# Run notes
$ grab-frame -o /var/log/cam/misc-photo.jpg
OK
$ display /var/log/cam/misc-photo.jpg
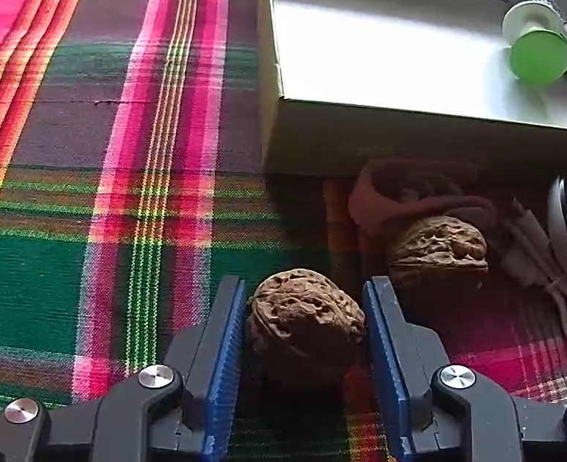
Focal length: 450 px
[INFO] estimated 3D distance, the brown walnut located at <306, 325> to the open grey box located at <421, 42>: 161 millimetres.
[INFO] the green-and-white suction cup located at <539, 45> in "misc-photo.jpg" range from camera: 181 millimetres.
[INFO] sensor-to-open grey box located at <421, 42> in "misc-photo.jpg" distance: 200 millimetres.
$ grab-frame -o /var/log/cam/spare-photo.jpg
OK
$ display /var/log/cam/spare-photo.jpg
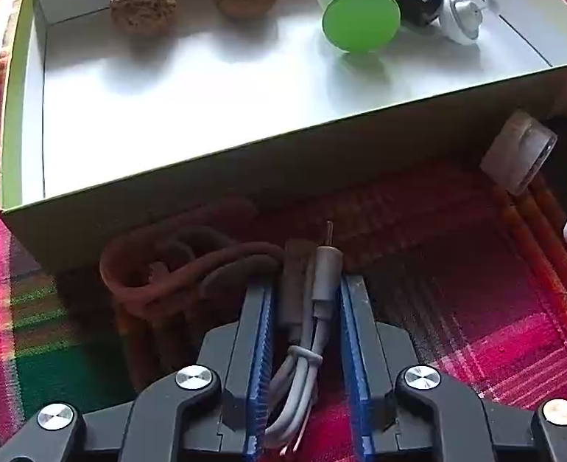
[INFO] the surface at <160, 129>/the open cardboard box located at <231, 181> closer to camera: The open cardboard box located at <231, 181>.
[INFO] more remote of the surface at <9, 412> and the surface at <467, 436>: The surface at <9, 412>.
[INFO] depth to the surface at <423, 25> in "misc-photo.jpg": 208 millimetres.
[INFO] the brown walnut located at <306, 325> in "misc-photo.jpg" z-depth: 105 millimetres.
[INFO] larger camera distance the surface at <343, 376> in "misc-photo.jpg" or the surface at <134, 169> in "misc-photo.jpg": The surface at <134, 169> in "misc-photo.jpg".
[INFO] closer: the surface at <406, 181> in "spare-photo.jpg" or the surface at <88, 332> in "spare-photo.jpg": The surface at <88, 332> in "spare-photo.jpg".
